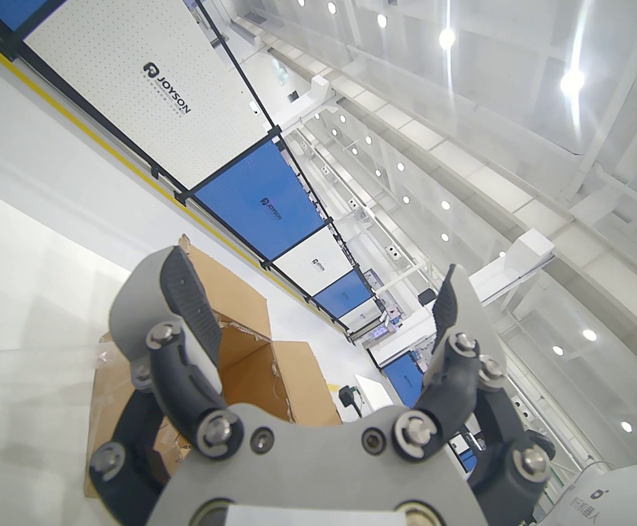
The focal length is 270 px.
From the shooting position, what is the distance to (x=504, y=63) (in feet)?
20.181

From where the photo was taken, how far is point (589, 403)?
287.69 inches

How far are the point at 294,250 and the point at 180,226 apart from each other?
1750mm

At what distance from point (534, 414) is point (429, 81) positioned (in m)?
10.697

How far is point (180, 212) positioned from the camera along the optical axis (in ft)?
7.879

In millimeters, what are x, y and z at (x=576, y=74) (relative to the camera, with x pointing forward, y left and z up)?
(4985, -5572, 4050)

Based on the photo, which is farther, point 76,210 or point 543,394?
point 543,394

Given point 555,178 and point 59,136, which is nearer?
point 59,136

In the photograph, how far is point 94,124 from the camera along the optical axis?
1862 millimetres

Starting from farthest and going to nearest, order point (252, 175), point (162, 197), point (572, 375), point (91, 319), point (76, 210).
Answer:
point (572, 375), point (252, 175), point (162, 197), point (76, 210), point (91, 319)

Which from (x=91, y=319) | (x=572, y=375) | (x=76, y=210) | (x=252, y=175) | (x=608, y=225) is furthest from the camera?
(x=572, y=375)

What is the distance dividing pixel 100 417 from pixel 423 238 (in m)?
10.423

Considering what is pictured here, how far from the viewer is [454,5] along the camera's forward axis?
614.4cm

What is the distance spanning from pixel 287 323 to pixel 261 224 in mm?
1289

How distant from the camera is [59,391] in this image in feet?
1.136

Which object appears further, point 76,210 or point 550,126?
point 550,126

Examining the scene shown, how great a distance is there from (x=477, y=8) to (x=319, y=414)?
30.195ft

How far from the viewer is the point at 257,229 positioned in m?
3.225

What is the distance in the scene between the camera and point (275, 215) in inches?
125.42

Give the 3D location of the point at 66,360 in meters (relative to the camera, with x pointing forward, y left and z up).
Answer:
(0.378, 0.376, -0.146)

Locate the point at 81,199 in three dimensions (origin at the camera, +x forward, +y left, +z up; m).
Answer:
(1.414, 1.335, 0.357)

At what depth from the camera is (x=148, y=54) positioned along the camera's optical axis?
1.670m

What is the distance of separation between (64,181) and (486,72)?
923.2cm
